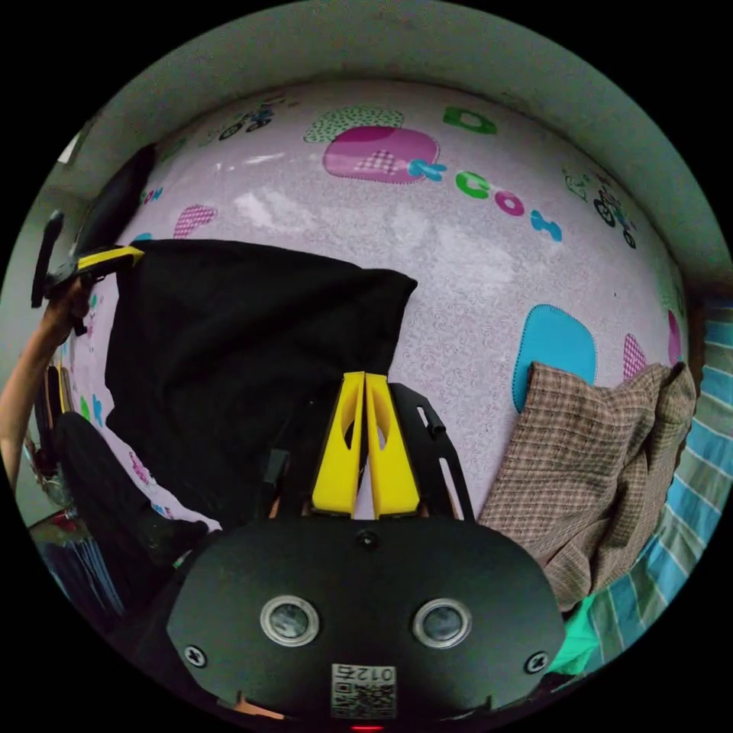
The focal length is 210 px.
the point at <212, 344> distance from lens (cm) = 17
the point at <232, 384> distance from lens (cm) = 18
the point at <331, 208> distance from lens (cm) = 16
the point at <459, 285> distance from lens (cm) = 16
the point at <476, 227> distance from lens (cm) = 15
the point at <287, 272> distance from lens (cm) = 16
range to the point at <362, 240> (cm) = 16
